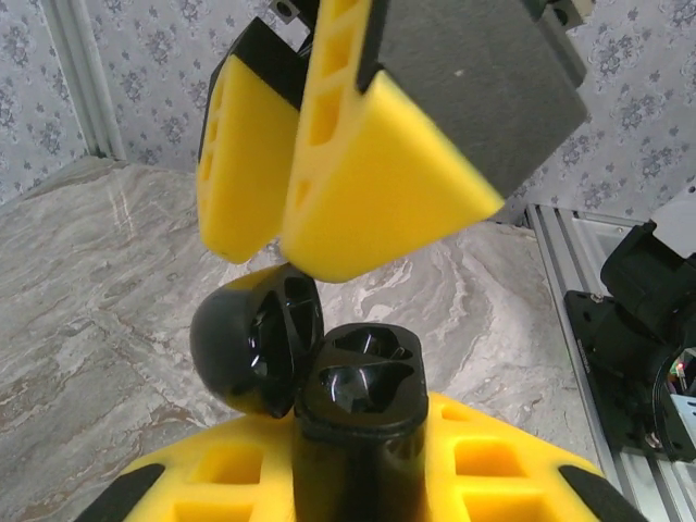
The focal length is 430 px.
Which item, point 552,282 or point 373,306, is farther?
point 552,282

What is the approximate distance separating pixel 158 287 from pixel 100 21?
454 millimetres

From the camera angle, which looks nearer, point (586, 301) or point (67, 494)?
point (67, 494)

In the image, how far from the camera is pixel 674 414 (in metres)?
0.382

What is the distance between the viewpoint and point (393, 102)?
0.065 m

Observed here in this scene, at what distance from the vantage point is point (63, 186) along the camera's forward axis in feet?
1.998

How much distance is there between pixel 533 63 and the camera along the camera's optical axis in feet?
0.266

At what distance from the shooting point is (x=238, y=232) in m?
0.135

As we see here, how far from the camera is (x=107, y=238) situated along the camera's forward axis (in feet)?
1.721

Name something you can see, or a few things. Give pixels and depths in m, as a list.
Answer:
- open charging case (359, 435): 0.056 m

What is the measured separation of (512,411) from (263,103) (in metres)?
0.351

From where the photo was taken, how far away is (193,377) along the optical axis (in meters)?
0.380

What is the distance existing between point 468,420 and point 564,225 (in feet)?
2.120

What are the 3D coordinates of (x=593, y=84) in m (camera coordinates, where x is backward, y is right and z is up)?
(-0.566, 0.322, 0.238)

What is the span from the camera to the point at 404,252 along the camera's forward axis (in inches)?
3.33

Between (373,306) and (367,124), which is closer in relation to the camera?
(367,124)

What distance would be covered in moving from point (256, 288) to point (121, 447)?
33.4cm

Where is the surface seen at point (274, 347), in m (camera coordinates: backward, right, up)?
(-0.068, -0.012, -0.014)
